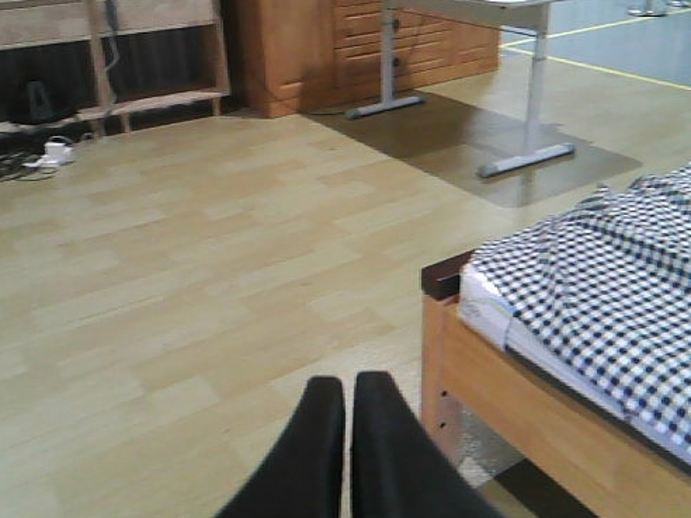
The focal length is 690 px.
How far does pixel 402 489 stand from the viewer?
82 millimetres

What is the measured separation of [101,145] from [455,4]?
1.57 metres

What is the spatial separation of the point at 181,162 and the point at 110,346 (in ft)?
3.95

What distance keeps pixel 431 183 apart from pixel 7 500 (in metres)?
1.85

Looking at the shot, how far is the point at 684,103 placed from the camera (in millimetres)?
3553

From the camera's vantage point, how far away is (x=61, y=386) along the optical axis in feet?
5.13

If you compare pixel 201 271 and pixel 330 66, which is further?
pixel 330 66

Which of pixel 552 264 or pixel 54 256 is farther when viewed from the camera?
pixel 54 256

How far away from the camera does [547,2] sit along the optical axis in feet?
8.18

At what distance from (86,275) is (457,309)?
1.26 meters

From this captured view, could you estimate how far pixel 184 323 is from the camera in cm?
175.9

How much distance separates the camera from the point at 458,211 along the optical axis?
8.053ft

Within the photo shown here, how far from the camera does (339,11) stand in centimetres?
348.5

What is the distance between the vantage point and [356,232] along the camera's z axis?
2327mm

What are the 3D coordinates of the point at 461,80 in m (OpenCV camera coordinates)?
(0.682, -1.049, 4.072)

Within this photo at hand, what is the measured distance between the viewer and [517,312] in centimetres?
98.7

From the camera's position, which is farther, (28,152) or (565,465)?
(28,152)

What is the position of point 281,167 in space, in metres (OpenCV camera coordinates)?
(-0.266, -0.381, 2.890)

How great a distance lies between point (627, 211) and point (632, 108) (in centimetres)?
253.9

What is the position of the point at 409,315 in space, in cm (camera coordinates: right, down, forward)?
(17.2, 15.2, 186.8)

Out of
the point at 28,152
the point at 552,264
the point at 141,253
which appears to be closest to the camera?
the point at 552,264

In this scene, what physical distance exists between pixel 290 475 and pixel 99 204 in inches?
97.75

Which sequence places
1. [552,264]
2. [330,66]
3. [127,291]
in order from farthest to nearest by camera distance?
[330,66]
[127,291]
[552,264]
